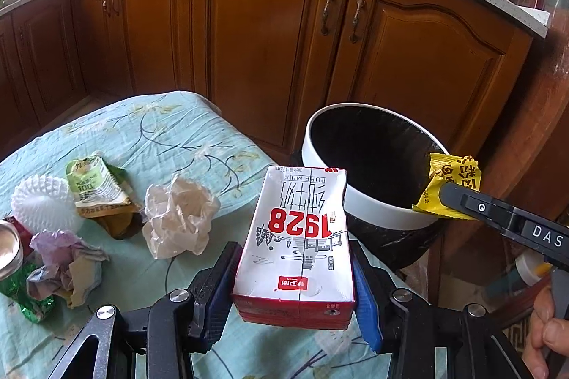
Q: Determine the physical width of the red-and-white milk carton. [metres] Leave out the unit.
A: 0.044
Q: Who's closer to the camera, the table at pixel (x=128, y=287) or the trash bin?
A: table
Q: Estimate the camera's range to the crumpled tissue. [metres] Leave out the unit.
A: 0.177
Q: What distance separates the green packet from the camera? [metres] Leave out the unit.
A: 0.195
